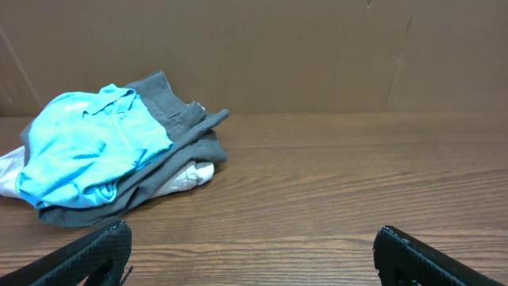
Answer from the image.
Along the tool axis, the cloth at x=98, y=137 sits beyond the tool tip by 23 centimetres.
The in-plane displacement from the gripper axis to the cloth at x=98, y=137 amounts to 20 centimetres left and 7 centimetres down.
